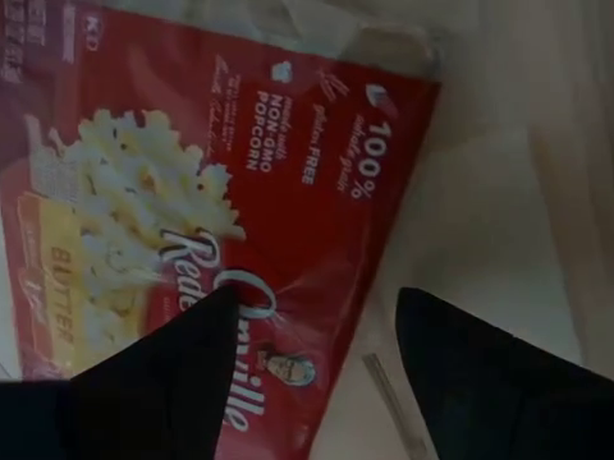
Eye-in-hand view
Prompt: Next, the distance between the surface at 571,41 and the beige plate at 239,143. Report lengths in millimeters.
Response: not visible

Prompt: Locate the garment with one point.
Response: not visible

